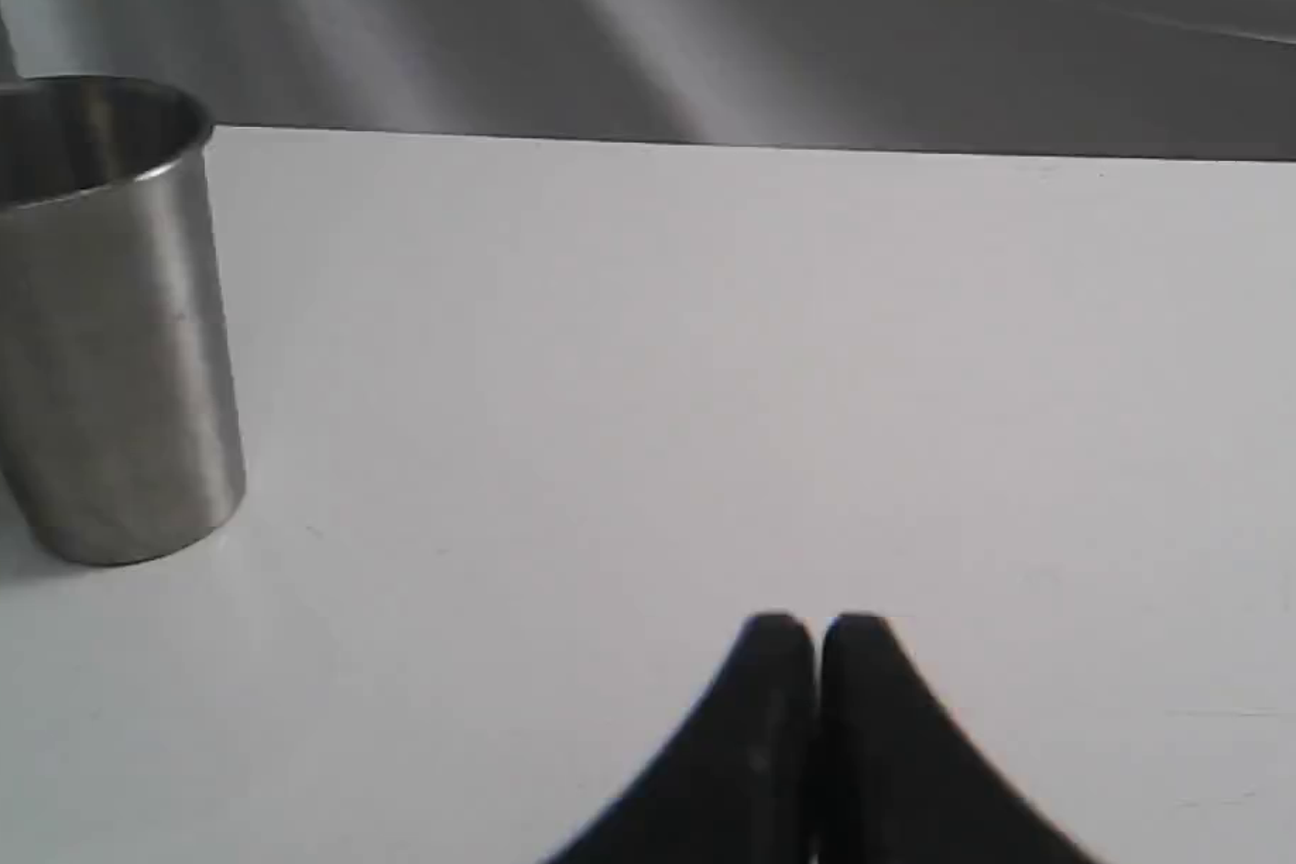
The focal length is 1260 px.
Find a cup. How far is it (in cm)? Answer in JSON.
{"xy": [76, 315], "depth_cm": 31.3}
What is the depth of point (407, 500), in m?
0.406
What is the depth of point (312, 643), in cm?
34.9
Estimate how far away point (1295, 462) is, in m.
0.472
